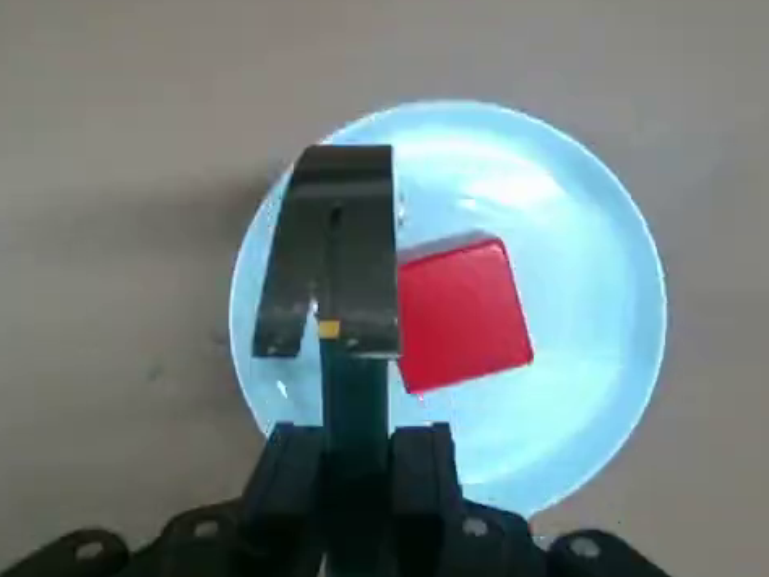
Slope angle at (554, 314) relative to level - 4°
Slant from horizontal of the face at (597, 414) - 24°
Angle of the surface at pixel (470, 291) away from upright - 87°
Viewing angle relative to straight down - 9°
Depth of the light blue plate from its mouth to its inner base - 1.4 cm
